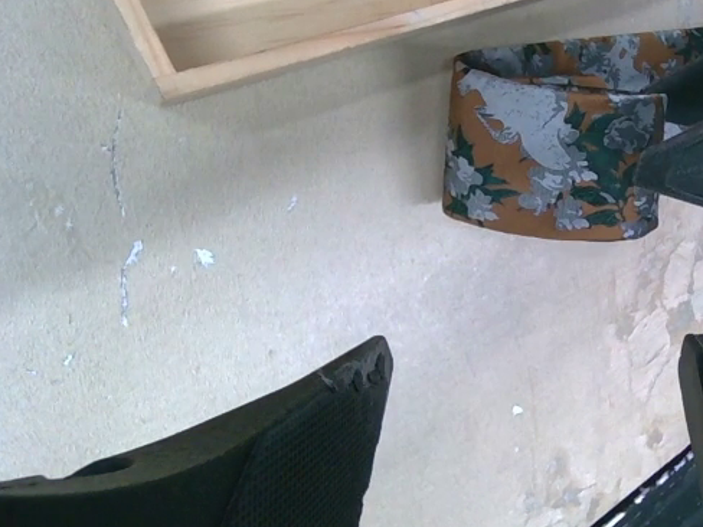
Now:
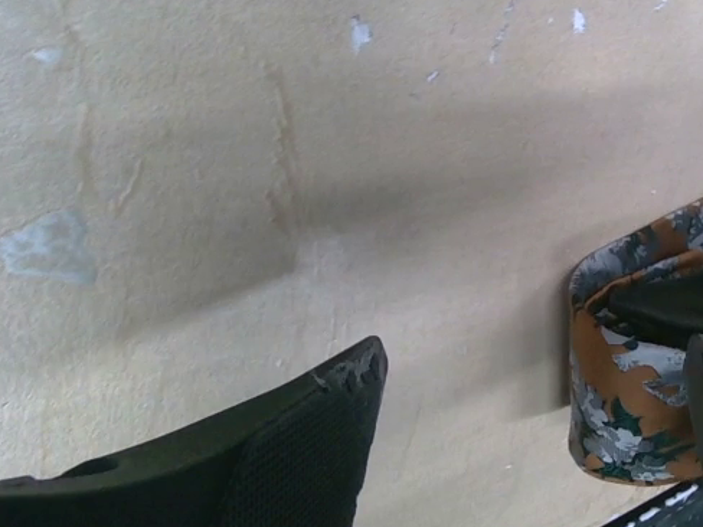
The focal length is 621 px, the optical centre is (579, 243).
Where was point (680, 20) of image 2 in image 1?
[322, 206]
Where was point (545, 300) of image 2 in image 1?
hidden
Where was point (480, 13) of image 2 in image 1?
[93, 296]
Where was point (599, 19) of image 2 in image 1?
[227, 244]
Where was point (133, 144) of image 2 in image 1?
out of view
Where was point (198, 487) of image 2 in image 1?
on the gripper
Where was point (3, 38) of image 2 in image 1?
out of view
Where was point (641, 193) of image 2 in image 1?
hidden
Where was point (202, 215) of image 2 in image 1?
out of view
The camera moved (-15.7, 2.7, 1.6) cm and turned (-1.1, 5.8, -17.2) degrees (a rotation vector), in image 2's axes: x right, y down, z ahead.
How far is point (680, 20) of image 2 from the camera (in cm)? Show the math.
Match in image 1: (322, 206)
Lens distortion: small
With the camera's turn undone = (322, 206) rotated by (1.1, -5.8, 17.2) degrees = (271, 104)
Parallax in x = 271 - 680 = -409 px
Pixels from centre = 271 - 579 = -308 px
Depth = (focal length * move right - pixels from centre * move ahead) / parallax = (621 * (-15.7) - (-308) * 1.6) / (-409) = (-9749.7 - (-492.8)) / (-409) = -9256.9 / (-409) = 22.6 cm
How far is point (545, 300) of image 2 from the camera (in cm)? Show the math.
Match in image 1: hidden, so can't triangulate
Depth by eye ~ 22.9 cm
